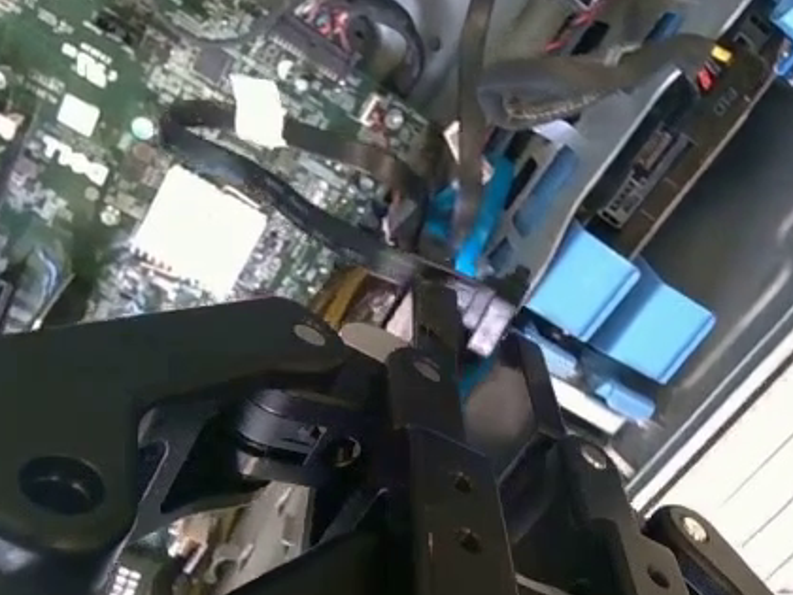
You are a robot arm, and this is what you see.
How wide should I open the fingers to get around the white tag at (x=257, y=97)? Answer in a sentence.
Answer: I'd estimate 1.9 centimeters.
